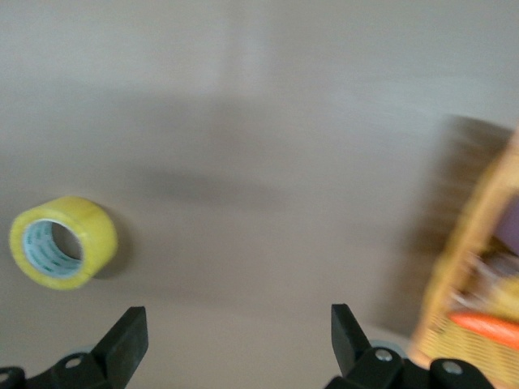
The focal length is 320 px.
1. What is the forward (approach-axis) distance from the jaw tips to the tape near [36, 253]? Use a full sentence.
The forward distance from the fingertips along the tool axis to the tape near [36, 253] is 19.8 cm.
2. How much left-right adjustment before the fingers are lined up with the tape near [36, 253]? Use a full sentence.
The lateral move that lines the hand up with the tape near [36, 253] is 24.9 cm to the left.
